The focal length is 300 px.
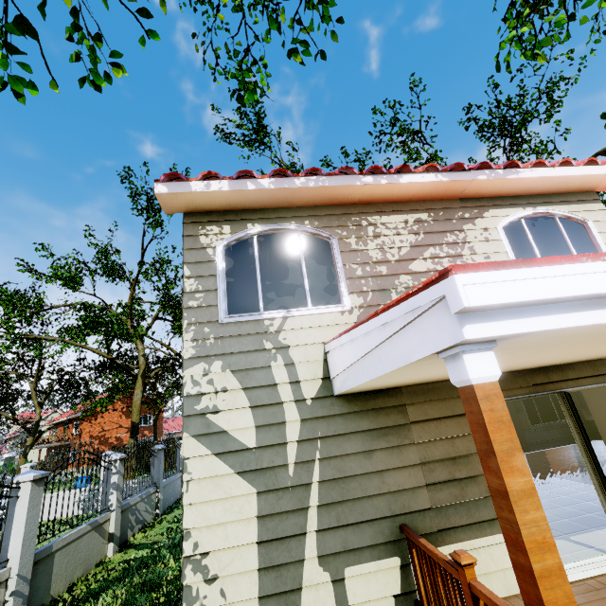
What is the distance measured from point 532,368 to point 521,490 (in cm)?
425

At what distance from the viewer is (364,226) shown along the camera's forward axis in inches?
209

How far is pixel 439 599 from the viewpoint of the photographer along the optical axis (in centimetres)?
298

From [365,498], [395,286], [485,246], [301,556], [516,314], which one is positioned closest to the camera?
[516,314]

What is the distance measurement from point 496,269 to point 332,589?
13.2 feet

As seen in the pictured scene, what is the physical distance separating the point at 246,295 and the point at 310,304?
0.99 metres

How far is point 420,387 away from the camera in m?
4.36

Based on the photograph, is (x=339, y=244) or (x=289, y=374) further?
(x=339, y=244)

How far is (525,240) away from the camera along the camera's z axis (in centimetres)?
558

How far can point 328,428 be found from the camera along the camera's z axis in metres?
4.04

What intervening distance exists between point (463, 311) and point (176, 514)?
13.3 m

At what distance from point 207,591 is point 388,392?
310 cm

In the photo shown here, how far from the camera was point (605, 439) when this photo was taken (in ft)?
20.6

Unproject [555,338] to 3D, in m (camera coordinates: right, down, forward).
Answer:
(1.44, 0.20, 1.73)

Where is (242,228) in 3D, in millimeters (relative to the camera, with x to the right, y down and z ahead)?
(-1001, -1237, 5043)

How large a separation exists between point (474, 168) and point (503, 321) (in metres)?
5.13

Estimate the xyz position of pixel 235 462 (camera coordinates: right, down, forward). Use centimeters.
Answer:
(-85, 200, 380)

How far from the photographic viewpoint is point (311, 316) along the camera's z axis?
15.1 feet

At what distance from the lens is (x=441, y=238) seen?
5.35 m

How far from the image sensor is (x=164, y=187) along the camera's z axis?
15.2 feet

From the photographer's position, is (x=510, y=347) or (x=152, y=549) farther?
(x=152, y=549)

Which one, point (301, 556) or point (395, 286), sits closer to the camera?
point (301, 556)

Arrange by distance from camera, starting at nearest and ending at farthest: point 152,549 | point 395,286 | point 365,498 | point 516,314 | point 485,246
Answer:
point 516,314, point 365,498, point 395,286, point 485,246, point 152,549
